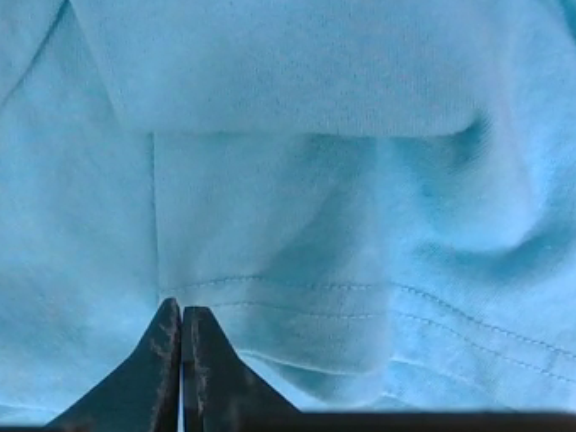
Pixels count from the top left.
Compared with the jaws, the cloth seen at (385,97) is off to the right.
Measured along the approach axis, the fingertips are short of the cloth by 1.9 centimeters.
